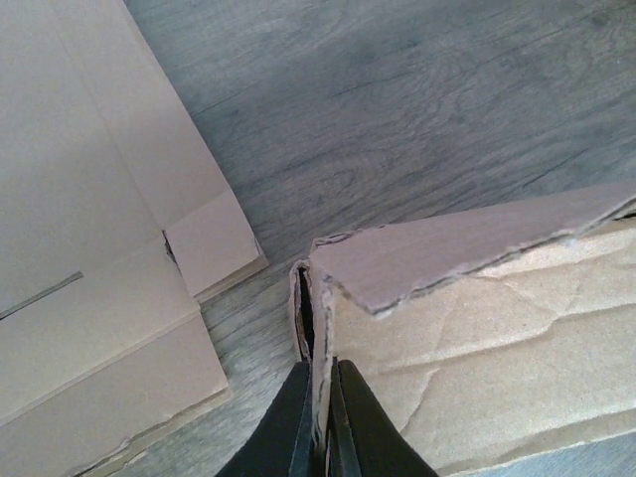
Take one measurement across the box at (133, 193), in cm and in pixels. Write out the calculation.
Real size ≈ 30.7 cm
Edge pixels: (133, 21), (133, 456)
Size in pixels = 456 - 21 = 435 px
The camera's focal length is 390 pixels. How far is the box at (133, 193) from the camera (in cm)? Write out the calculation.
Distance from the camera = focal length × real size / size in pixels = 390 × 30.7 / 435 = 27.5 cm
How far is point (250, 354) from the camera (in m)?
0.27
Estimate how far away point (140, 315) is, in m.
0.26
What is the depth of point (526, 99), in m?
0.34
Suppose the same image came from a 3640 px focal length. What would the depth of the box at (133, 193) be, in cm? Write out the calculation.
Distance from the camera = focal length × real size / size in pixels = 3640 × 30.7 / 435 = 256.9 cm
